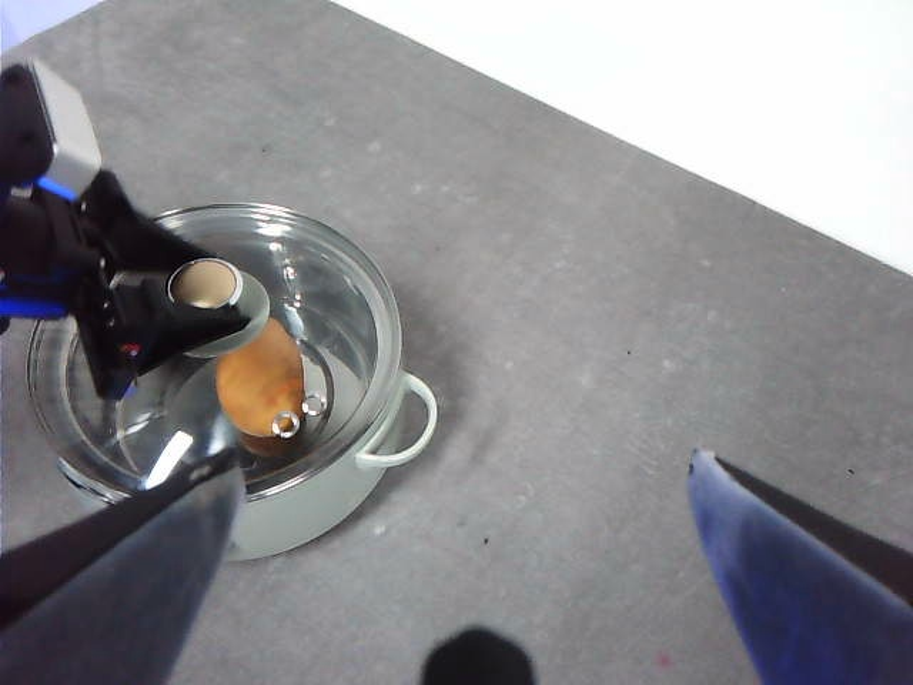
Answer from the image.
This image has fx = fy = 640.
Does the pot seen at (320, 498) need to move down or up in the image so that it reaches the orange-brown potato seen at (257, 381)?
up
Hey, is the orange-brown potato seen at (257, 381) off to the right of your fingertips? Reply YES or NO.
NO
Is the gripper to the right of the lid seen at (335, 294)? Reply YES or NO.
YES
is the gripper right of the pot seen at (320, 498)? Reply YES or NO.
YES
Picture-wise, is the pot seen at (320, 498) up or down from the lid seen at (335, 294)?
down
